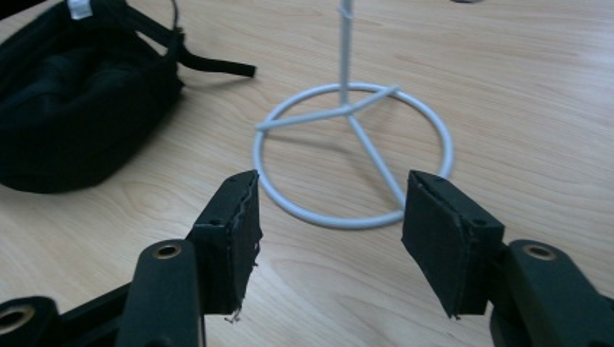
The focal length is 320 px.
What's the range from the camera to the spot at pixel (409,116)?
About 9.2 inches.

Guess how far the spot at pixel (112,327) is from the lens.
About 2.4 inches from the camera.

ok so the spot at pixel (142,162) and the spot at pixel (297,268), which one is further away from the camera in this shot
The spot at pixel (142,162) is more distant.

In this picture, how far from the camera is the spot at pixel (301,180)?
Roughly 8.1 inches.

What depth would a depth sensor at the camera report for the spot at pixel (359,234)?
Its depth is about 6.9 inches.

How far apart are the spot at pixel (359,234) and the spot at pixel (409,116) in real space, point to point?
approx 4.2 inches

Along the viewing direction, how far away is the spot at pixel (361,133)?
7.8 inches, roughly.

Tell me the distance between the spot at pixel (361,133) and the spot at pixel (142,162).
Straight line: 6.3 inches.

